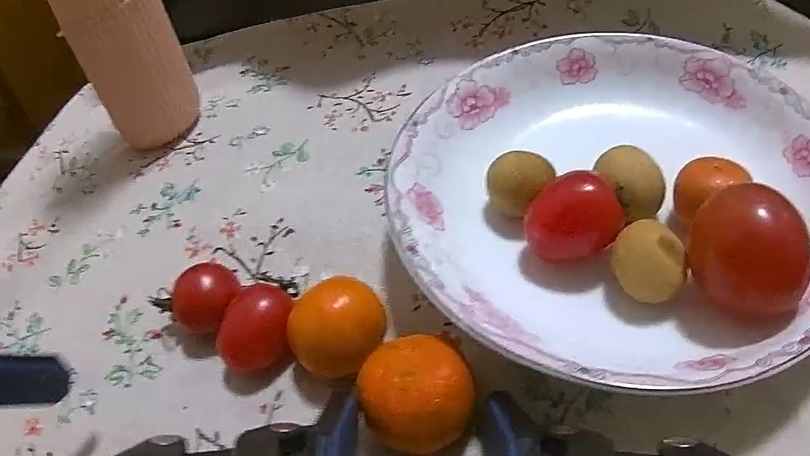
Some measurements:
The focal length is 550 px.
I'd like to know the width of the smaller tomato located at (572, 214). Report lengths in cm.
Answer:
Something like 3.5 cm.
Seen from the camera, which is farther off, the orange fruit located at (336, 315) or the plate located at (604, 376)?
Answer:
It's the orange fruit.
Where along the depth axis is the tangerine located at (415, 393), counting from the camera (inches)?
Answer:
The camera is 6.0 in from the tangerine located at (415, 393).
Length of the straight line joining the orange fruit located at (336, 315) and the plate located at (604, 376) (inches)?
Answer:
3.4 in or so.
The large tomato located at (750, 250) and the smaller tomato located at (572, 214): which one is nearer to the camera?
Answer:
The large tomato sits closer.
